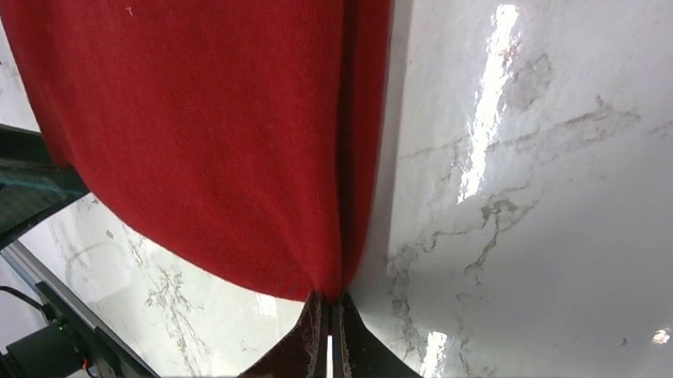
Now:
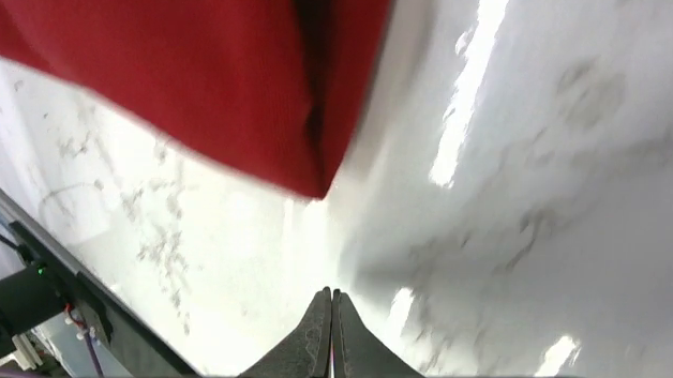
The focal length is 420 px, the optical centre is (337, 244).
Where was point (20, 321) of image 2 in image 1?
[39, 376]
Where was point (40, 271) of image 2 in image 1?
[61, 328]
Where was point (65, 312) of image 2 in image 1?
[83, 368]
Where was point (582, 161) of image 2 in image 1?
[525, 146]
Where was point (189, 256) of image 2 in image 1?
[190, 296]
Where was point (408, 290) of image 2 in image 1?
[389, 303]
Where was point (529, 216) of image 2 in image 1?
[487, 209]
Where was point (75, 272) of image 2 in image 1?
[93, 327]
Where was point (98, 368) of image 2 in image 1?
out of view
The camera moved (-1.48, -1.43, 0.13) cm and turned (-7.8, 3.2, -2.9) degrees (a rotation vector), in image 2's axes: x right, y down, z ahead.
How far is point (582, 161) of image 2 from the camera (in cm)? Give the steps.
Same point in image 1: (525, 146)
Lens distortion: small
Without the rotation = (525, 146) rotated by (7.8, -3.2, 2.9) degrees = (511, 96)
Parallax in x = 511 - 582 = -71 px
Pixels from centre = 511 - 337 = 174 px
Depth = (focal length * move right - pixels from centre * move ahead) / parallax = (420 * (-1.48) - 174 * 0.13) / (-71) = (-621.6 - 22.62) / (-71) = -644.22 / (-71) = 9.1 cm
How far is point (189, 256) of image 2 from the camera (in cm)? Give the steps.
Same point in image 1: (190, 296)
Lens distortion: small
Without the rotation = (190, 296) rotated by (7.8, -3.2, 2.9) degrees = (163, 231)
Parallax in x = 163 - 189 = -26 px
Pixels from centre = 163 - 337 = -174 px
Depth = (focal length * move right - pixels from centre * move ahead) / parallax = (420 * (-1.48) - (-174) * 0.13) / (-26) = (-621.6 - (-22.62)) / (-26) = -598.98 / (-26) = 23.0 cm
